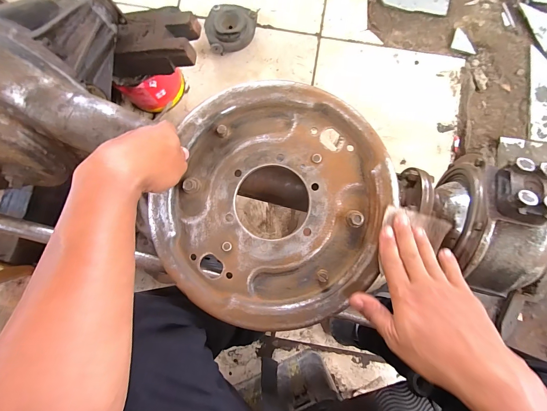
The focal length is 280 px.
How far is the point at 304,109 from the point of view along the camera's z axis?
13.72 inches

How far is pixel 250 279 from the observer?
34.4cm

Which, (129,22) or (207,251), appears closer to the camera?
(207,251)

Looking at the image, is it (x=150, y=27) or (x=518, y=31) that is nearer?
(x=150, y=27)

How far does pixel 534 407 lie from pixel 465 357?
0.048m

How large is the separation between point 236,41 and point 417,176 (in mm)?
582

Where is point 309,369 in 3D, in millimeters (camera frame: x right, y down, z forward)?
(73, 338, 570)

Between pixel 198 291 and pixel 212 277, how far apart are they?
0.024 metres

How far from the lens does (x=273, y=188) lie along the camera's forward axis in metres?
0.385

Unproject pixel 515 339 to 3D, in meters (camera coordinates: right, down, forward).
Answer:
(0.563, 0.312, 0.643)

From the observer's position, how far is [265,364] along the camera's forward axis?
40.6 centimetres

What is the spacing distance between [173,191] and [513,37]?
0.977m

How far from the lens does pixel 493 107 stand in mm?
733

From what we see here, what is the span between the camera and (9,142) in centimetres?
34.2

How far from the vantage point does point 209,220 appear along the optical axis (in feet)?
1.144

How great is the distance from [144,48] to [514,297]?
37.71 inches

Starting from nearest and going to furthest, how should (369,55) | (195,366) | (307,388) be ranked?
(195,366)
(307,388)
(369,55)

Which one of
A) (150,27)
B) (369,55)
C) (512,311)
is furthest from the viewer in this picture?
(369,55)

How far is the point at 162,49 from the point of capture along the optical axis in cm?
52.7

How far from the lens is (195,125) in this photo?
0.345 metres

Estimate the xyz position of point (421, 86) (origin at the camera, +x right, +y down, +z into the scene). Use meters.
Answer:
(0.394, -0.316, 0.737)

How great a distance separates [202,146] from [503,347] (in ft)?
1.184

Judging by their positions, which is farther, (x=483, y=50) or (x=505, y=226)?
(x=483, y=50)
